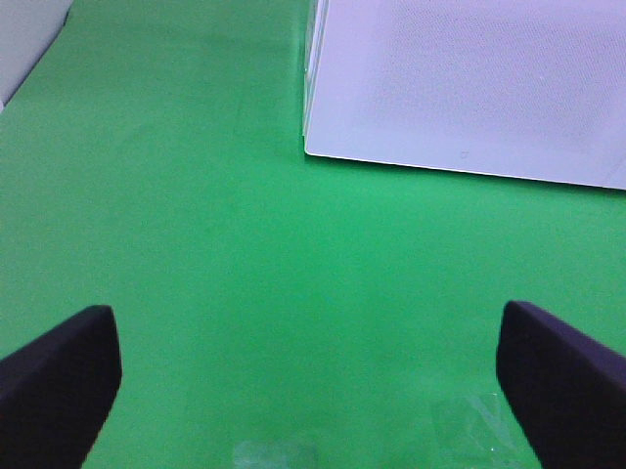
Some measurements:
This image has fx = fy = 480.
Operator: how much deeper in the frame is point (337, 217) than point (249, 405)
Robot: Roughly 9.0 centimetres
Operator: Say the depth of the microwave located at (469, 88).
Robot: Roughly 32.1 centimetres
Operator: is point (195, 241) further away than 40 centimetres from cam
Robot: No
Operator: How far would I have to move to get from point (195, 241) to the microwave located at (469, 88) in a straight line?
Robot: Roughly 20.7 centimetres
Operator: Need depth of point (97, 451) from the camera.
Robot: Roughly 22.5 centimetres
